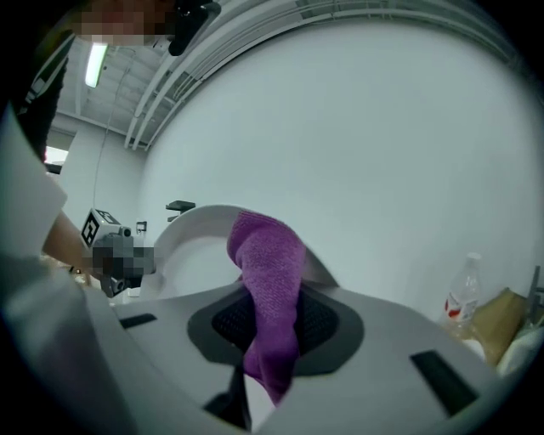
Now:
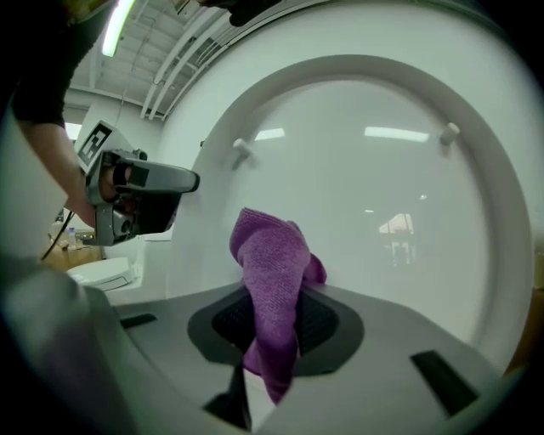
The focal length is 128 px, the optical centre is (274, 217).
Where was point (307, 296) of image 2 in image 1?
on the gripper
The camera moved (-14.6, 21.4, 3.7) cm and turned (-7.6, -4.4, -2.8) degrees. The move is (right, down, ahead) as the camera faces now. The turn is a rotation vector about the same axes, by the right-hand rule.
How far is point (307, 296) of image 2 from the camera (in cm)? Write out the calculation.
Match in image 1: it moves with the camera, so can't triangulate
Depth by eye: about 7.5 cm
